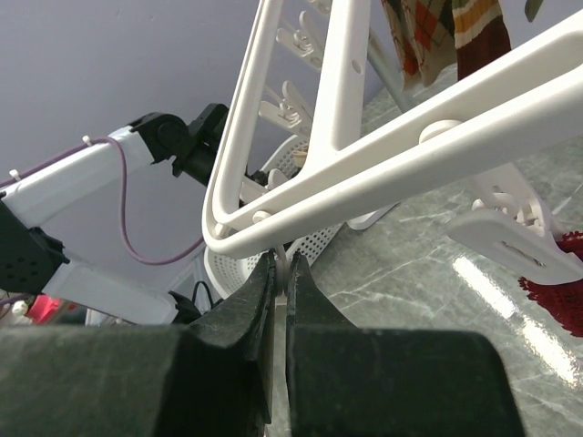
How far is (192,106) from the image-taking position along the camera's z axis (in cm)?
71.8

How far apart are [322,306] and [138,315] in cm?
55.5

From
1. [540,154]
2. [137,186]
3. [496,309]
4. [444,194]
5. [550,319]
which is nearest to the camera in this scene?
[550,319]

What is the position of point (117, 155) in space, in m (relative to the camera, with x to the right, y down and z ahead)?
(-0.241, -0.082, 0.476)

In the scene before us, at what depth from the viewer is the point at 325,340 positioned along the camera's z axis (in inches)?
1.30

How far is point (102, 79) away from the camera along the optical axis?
0.642 m

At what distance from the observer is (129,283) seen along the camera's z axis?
0.553 m

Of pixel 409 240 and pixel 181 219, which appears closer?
pixel 409 240

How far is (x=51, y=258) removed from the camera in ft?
1.499

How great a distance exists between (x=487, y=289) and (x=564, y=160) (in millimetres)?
202

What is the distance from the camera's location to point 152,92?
2.233 ft

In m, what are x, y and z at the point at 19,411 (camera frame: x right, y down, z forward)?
(-0.023, 0.016, 0.030)

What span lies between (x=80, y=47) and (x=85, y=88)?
6.9cm

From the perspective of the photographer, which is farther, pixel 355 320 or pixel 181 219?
pixel 181 219

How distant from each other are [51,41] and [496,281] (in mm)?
774

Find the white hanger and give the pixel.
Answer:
(392, 173)

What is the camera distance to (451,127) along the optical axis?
10.2 centimetres

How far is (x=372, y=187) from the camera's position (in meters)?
0.121
